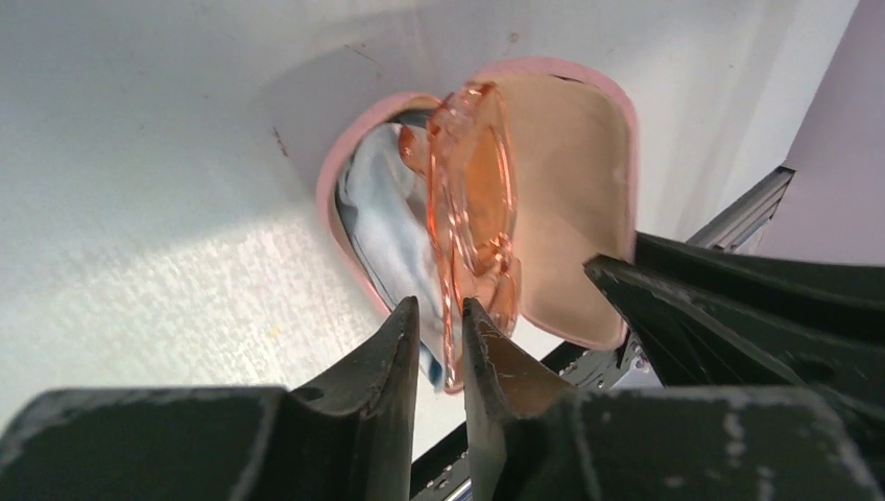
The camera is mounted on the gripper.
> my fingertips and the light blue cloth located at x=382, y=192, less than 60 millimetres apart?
yes
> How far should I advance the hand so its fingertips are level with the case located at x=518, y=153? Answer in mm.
54
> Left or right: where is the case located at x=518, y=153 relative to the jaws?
right
